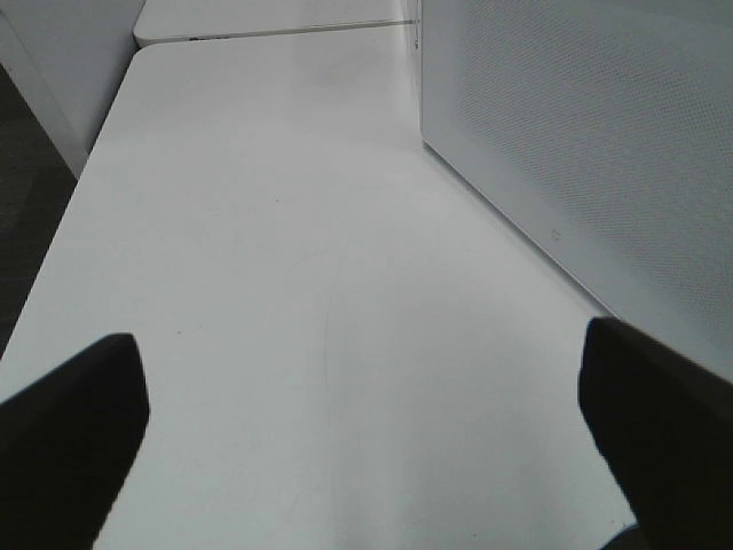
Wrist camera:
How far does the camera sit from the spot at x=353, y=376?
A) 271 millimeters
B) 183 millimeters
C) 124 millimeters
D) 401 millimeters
D) 401 millimeters
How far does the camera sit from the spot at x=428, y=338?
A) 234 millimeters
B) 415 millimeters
B) 415 millimeters
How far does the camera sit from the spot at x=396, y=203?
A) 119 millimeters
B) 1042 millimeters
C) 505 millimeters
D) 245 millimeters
C) 505 millimeters
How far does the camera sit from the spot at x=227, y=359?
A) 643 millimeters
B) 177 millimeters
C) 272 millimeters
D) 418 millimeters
D) 418 millimeters
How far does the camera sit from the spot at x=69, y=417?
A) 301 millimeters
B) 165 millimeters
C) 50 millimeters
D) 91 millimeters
D) 91 millimeters
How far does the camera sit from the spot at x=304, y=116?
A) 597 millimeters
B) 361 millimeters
A) 597 millimeters
